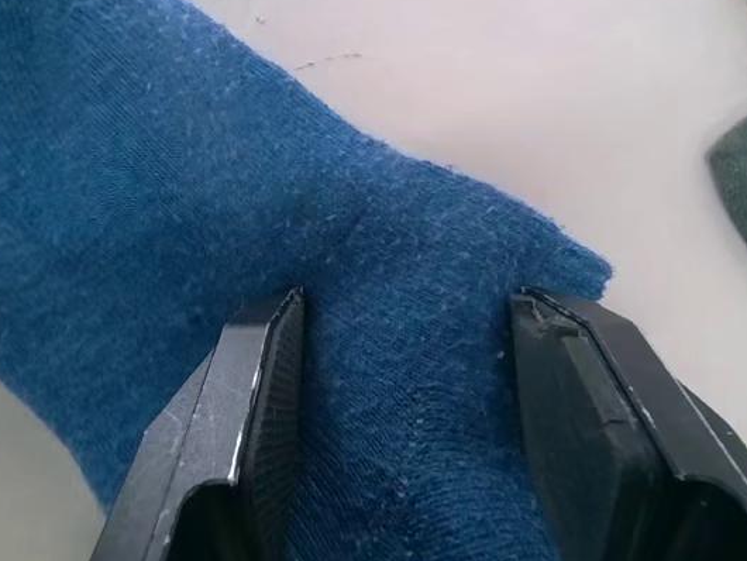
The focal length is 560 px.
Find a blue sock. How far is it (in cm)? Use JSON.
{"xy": [126, 179], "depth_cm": 9.4}
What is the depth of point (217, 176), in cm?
9.6
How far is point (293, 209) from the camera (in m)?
0.096
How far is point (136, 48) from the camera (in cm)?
9.9
